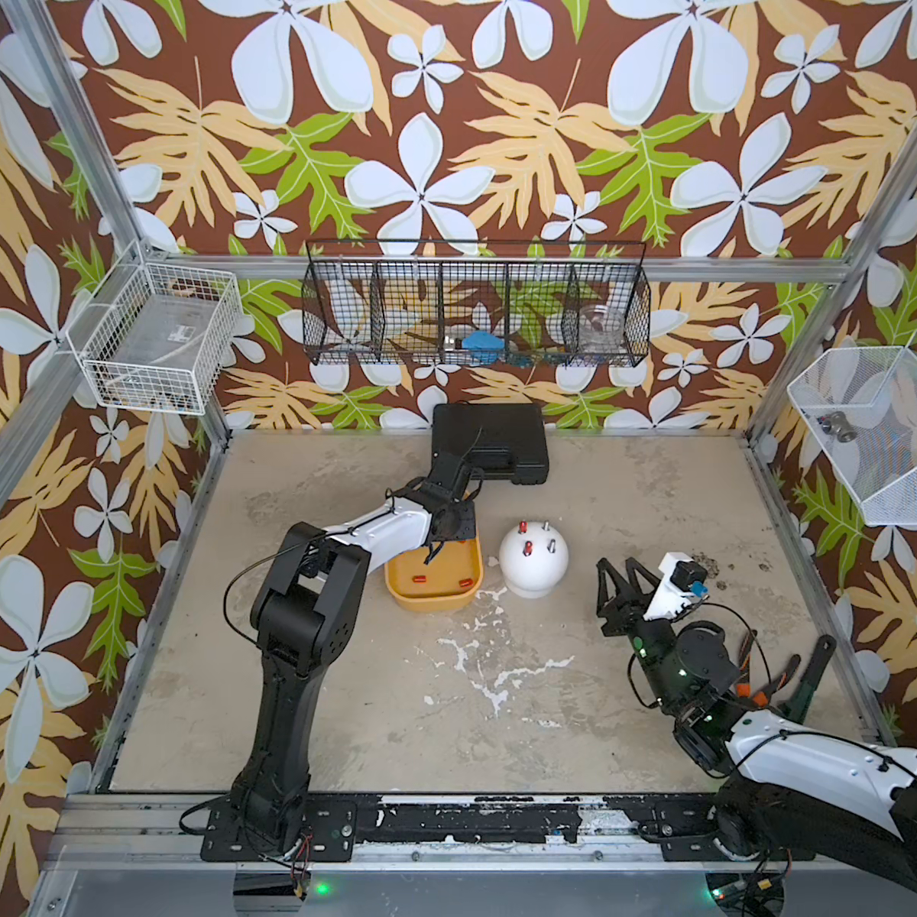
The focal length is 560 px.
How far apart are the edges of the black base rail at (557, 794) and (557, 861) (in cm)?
7.9
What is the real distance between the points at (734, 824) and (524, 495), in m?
0.627
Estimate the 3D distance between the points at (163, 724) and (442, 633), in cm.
44.8
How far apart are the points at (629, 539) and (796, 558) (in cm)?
32.4
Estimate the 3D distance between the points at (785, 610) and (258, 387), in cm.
109.1
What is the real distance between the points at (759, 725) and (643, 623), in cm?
16.5
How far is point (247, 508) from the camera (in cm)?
110.2
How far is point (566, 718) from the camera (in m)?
0.852
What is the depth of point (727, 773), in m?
0.630
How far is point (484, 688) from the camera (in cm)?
88.2
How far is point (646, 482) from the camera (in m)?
1.147
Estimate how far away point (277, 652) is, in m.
0.590
